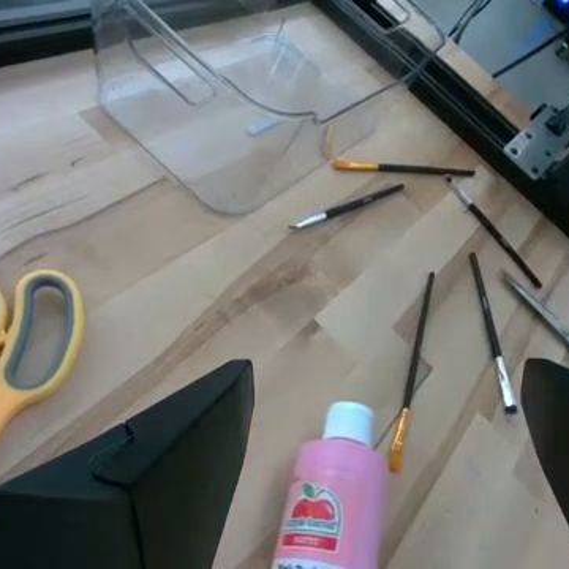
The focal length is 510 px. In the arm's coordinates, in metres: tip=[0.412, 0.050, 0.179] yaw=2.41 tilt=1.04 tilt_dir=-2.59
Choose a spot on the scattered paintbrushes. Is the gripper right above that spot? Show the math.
Scattered paintbrushes: at (486, 310)
Spot straight below the gripper: (195, 533)
Error right in the picture ≈ 0.208 m
Error up in the picture ≈ 0.187 m
Picture right, in the arm's axes = (cos(yaw), sin(yaw)) = (cos(2.41), sin(2.41)) = (-0.744, 0.668)
Picture up, in the arm's axes = (-sin(yaw), cos(yaw)) = (-0.668, -0.744)
Move = error right * picture right + error up * picture up = 0.208 * (-0.744, 0.668) + 0.187 * (-0.668, -0.744) = (-0.280, 0.000) m
Goal = tip + move = (0.412, 0.050) + (-0.280, 0.000) = (0.132, 0.050) m
Distance to move = sqrt((-0.280)^2 + 0.000^2) = 0.280 m
Lined up (within 0.02 m)? 0.280 >= 0.02, so no
